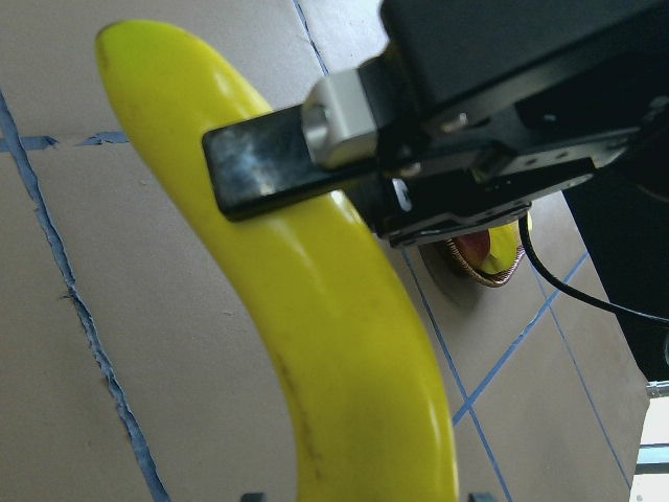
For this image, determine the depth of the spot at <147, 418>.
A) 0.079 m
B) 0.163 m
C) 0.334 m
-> C) 0.334 m
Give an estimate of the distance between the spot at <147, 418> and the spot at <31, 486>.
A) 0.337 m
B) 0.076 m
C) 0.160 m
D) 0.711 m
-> B) 0.076 m
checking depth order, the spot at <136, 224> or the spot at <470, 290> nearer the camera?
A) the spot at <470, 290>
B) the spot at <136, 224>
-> B) the spot at <136, 224>
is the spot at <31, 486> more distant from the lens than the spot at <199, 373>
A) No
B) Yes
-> A) No
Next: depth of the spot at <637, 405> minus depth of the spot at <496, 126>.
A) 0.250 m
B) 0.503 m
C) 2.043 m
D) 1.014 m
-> D) 1.014 m
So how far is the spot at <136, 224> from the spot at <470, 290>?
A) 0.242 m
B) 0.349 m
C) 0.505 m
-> C) 0.505 m
